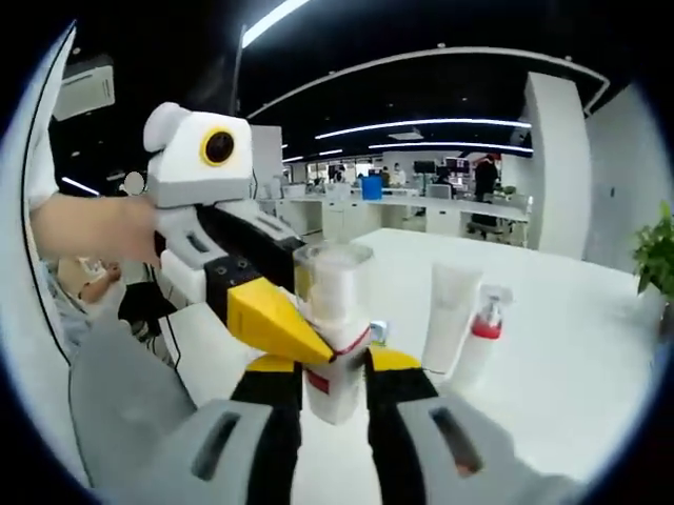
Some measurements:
Between the white tube @ <450, 316> and the red-collared pump bottle @ <479, 331>, the one that comes first in depth is the red-collared pump bottle.
Of the pair the point at <416, 107> and the point at <394, 386>, the one farther out is the point at <416, 107>.
Looking through the camera, the point at <320, 422> is about 21.9 cm away.
Out of the point at <510, 324> and the point at <467, 184>, closest to the camera is the point at <510, 324>.
